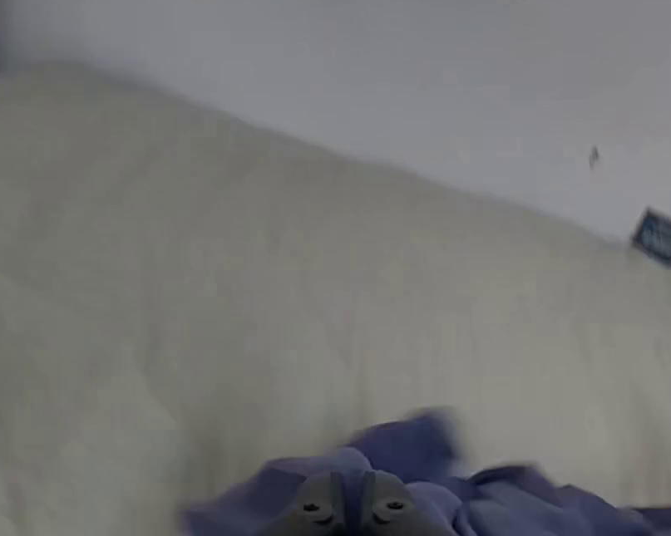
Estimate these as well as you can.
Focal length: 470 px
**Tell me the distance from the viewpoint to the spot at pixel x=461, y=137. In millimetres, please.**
1025 millimetres.

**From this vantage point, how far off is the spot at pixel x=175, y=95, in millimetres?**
1030 millimetres.

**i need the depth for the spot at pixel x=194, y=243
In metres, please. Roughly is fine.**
0.57 metres.

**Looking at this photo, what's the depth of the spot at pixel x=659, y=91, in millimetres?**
891 millimetres.

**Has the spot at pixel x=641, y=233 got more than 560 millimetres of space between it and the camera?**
Yes.

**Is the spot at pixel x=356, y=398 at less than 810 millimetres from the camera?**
Yes.

